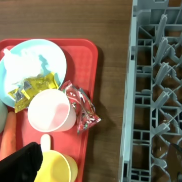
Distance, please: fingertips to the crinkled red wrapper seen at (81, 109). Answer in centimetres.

About 23.5 cm

